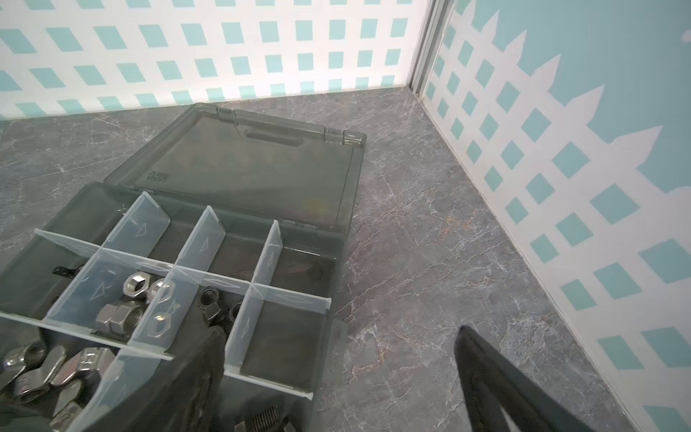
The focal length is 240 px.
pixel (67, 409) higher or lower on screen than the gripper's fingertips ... lower
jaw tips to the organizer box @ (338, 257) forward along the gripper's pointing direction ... 155mm
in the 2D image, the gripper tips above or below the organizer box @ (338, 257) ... below
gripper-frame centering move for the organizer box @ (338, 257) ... left 3mm; down 77mm
